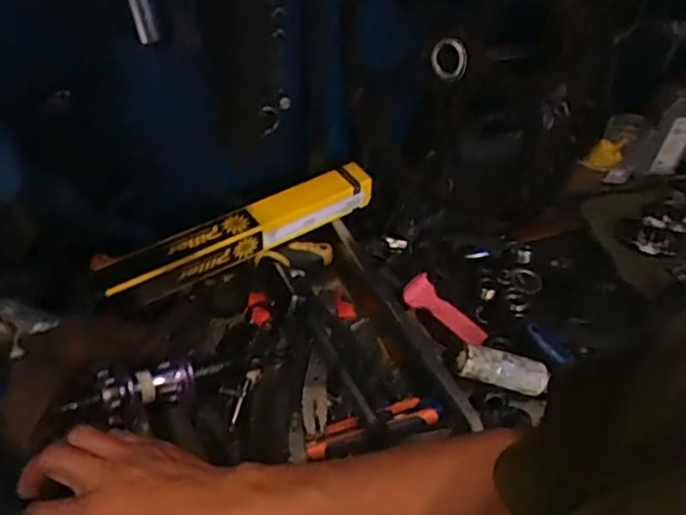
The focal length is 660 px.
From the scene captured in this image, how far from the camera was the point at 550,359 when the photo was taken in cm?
75.8

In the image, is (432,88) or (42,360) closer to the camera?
(432,88)

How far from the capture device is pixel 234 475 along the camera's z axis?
1.486 feet

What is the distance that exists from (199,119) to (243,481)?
38.4 cm

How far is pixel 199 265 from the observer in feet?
2.377

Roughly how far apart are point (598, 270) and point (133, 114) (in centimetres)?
63.0

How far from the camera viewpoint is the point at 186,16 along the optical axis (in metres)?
0.612

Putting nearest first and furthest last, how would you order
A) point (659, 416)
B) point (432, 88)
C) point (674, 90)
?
point (659, 416) < point (432, 88) < point (674, 90)

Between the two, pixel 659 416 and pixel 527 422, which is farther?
pixel 527 422

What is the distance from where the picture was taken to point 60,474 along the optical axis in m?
0.443

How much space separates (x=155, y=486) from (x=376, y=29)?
0.352m

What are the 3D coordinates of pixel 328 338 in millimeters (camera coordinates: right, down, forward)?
(-16, 85, 695)

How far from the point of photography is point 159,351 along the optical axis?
0.662 meters

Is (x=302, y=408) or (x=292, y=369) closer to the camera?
(x=302, y=408)

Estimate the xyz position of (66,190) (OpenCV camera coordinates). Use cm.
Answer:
(-26.4, -6.4, 63.7)

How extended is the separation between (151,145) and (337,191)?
0.225 m

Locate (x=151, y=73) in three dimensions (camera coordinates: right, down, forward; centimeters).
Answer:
(-18.4, -17.7, 63.8)

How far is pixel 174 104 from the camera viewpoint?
2.179ft

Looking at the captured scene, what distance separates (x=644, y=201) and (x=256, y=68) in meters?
0.643

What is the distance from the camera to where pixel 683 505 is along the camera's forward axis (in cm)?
23.4

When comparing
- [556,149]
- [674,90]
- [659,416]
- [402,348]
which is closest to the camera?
[659,416]

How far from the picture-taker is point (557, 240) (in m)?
0.919

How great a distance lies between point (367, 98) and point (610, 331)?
1.525 ft
